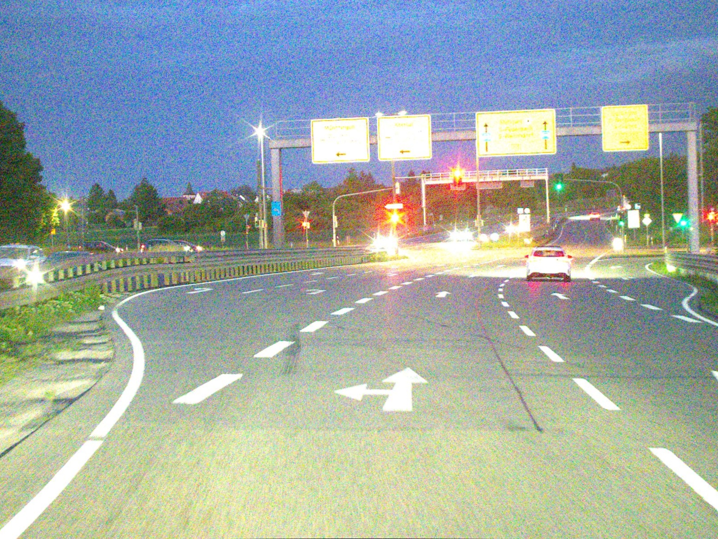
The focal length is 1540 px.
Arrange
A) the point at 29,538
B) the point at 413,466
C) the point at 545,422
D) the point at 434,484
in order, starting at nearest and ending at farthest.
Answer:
the point at 29,538 < the point at 434,484 < the point at 413,466 < the point at 545,422

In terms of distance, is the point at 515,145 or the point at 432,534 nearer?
the point at 432,534

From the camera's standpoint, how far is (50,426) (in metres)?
13.1

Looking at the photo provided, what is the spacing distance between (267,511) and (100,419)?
4.72 meters

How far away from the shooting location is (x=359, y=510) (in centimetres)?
871

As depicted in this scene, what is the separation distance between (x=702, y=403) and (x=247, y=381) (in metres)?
4.99

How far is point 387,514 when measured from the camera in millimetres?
8511

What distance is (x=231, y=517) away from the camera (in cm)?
852

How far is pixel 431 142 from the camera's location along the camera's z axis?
7922 cm

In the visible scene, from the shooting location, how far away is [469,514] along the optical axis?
861cm

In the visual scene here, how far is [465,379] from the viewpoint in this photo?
56.5 feet

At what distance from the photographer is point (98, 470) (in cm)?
1012

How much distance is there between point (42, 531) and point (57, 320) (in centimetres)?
2155

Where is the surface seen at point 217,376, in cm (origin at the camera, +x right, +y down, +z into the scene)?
(-160, 120, 1745)

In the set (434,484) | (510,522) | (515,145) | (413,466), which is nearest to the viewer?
(510,522)

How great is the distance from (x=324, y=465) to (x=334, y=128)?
69931mm

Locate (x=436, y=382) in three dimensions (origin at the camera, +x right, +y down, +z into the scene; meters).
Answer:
(0.85, 1.23, 16.80)

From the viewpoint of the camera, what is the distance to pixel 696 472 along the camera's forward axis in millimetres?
10304

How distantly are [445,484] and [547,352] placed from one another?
39.2 ft

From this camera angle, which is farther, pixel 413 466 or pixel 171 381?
pixel 171 381

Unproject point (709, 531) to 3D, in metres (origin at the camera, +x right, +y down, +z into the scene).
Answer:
(1.87, 1.39, 8.21)

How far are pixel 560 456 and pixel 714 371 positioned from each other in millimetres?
8286

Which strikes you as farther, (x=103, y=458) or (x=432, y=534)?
(x=103, y=458)
